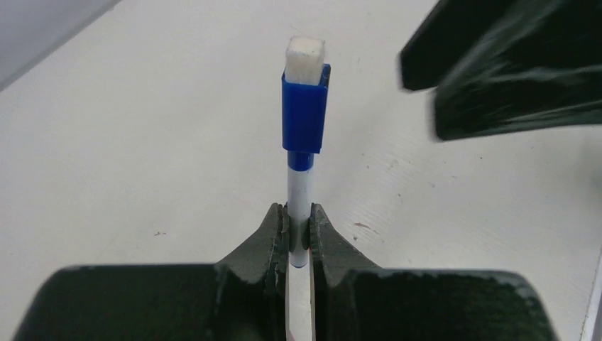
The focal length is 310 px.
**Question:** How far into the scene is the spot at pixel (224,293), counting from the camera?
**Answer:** 42mm

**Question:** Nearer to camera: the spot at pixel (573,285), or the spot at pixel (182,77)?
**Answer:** the spot at pixel (573,285)

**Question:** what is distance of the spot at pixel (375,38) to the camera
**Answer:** 442mm

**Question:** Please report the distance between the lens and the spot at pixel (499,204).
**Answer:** 347mm

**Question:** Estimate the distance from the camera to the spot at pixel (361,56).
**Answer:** 427mm

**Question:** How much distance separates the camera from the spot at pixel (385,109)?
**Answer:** 393mm

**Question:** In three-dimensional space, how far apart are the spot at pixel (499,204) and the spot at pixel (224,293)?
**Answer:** 384mm

